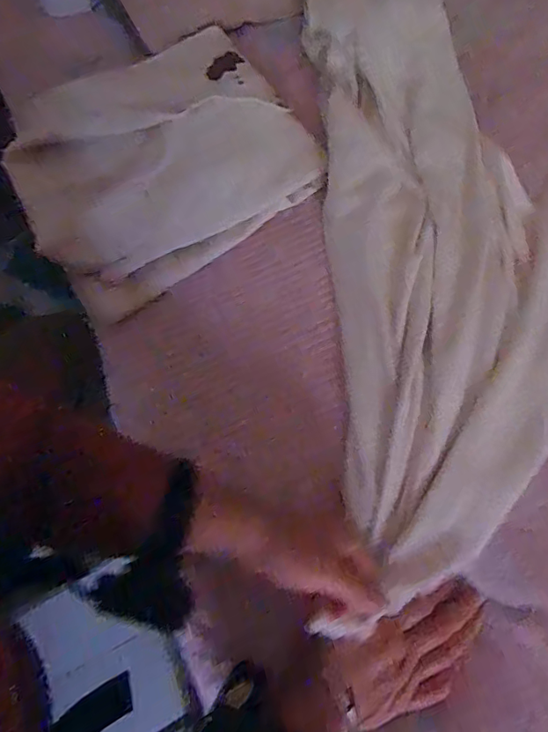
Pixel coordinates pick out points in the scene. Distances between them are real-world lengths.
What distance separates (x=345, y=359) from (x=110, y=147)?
381 mm

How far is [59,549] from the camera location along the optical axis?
473 mm

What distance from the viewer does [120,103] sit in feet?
2.031

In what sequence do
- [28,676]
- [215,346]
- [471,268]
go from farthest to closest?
1. [215,346]
2. [471,268]
3. [28,676]

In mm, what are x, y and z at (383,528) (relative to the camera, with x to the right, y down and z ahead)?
(98, 137, 461)

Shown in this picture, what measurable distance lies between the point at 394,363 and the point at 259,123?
1.110 feet

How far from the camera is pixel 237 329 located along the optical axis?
1.849 feet

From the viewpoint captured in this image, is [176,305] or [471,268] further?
[176,305]

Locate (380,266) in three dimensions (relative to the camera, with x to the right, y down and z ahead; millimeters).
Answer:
(116, -111, 526)

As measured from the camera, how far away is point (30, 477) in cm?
49.9

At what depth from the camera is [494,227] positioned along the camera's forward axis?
0.513 meters

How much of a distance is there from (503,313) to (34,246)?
0.503 meters

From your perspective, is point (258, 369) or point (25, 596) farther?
point (258, 369)

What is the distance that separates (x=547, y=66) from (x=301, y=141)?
37.6 centimetres

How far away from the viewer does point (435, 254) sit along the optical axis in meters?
0.507

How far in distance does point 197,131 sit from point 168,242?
5.68 inches

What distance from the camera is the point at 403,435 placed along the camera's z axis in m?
0.486

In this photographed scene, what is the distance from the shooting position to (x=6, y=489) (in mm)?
492

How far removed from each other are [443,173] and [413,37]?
212 millimetres

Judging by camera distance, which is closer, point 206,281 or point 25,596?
point 25,596

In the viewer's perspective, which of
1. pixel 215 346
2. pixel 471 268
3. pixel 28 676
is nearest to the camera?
pixel 28 676

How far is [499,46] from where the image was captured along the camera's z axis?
2.061ft

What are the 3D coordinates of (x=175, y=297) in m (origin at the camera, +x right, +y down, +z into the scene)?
(-0.108, -0.082, 0.572)
